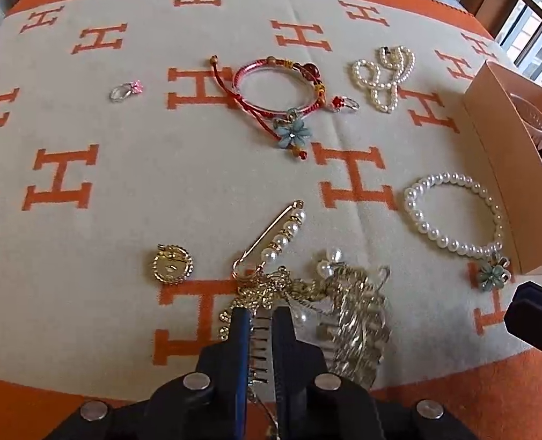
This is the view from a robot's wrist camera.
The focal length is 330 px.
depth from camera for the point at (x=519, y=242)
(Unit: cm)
~19 centimeters
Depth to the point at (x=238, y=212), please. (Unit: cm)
~17 centimeters
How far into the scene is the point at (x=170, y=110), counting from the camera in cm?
~20 centimeters
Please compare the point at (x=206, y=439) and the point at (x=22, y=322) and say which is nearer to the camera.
the point at (x=206, y=439)
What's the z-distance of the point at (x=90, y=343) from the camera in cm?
~13 centimeters
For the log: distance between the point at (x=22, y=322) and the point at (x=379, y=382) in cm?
~18 centimeters
